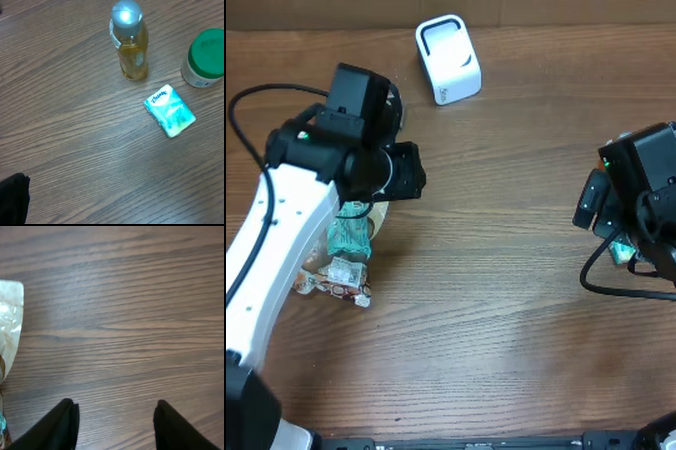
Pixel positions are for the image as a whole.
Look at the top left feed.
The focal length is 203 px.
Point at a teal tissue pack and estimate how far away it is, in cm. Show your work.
Location: (170, 111)
Edges: (155, 92), (184, 129)
Apparent size = sqrt((184 - 155)**2 + (129 - 92)**2) = 47 px
True size ~ 7.4 cm
Distance from the camera = focal length * true size / apparent size = 203 * 7.4 / 47 = 32.0 cm
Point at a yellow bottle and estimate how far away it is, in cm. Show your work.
Location: (129, 43)
Edges: (114, 44), (147, 35)
Apparent size = sqrt((147 - 114)**2 + (44 - 35)**2) = 34 px
True size ~ 4.0 cm
Distance from the camera = focal length * true size / apparent size = 203 * 4.0 / 34 = 23.9 cm
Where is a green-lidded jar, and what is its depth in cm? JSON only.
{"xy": [211, 56], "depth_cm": 27.0}
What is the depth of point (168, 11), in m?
0.37
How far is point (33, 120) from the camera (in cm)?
35.9
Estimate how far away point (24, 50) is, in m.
0.38
